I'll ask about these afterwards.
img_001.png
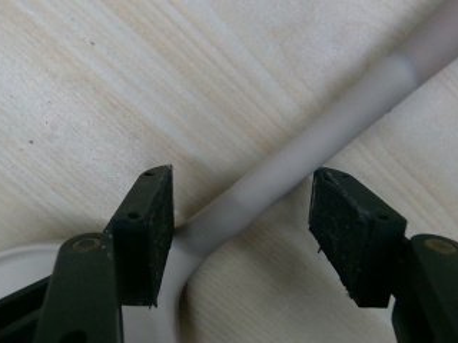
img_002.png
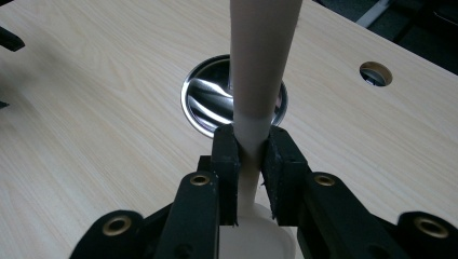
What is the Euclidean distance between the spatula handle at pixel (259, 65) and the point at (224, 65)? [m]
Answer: About 0.305 meters
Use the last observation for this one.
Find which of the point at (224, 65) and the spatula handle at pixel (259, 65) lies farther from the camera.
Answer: The point at (224, 65)
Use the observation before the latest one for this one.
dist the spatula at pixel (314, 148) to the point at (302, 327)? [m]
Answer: About 0.080 meters
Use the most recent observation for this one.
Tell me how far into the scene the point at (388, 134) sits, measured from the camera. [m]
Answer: About 0.315 meters
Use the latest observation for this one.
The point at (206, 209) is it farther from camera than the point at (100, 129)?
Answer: Nope
